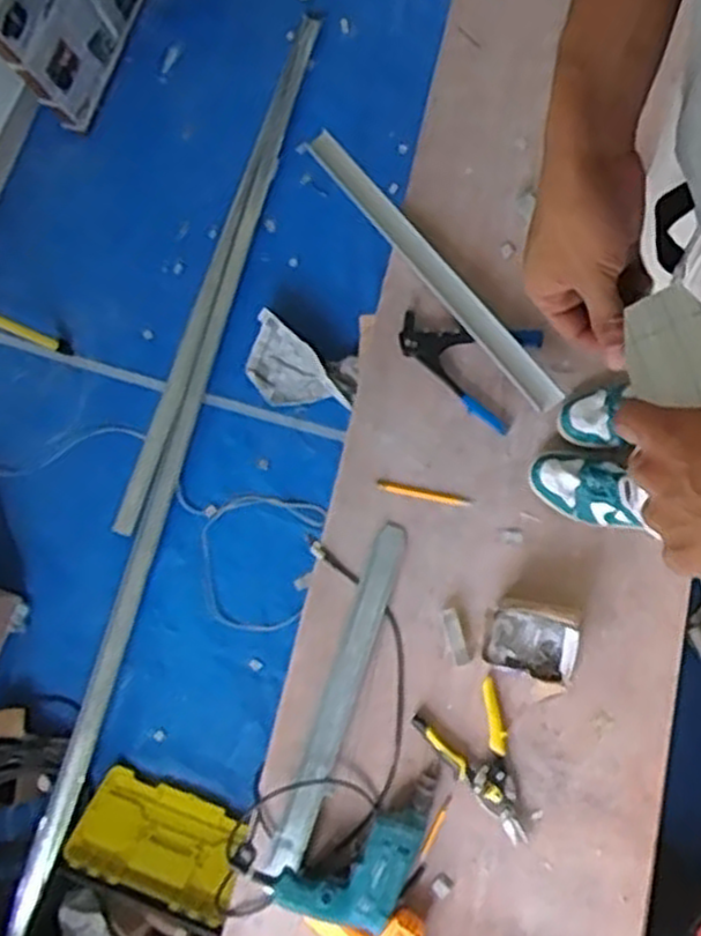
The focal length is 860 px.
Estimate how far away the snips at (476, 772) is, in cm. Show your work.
Opposite edges: (485, 676), (520, 843)
Physical span ≈ 26.2 cm
Span in pixels = √((520 − 485)² + (843 − 676)²) = 171 px
Distance from the camera = focal length × physical span / span in pixels = 860 × 26.2 / 171 = 131.8 cm
